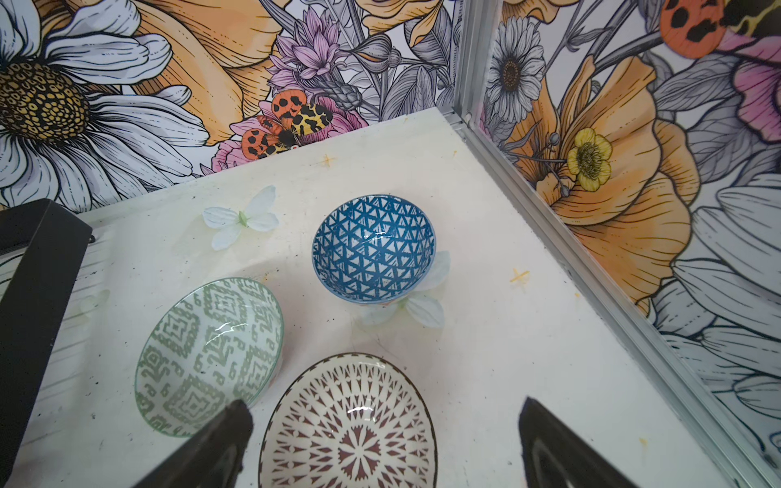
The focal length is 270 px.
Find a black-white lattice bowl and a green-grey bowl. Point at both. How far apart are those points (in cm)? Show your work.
Black-white lattice bowl: at (350, 427), depth ≈ 22.1 cm
Green-grey bowl: at (207, 354), depth ≈ 26.8 cm
Gap across the image ≈ 15.1 cm
Depth gap = 26.8 - 22.1 = 4.7 cm
Total distance = sqrt(gap across the image^2 + depth gap^2) = sqrt(15.1^2 + 4.7^2) = 15.8 cm
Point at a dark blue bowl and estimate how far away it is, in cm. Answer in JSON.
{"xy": [374, 246], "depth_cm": 30.8}
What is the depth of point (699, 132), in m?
0.22
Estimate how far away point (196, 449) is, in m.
0.07
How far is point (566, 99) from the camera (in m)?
0.32
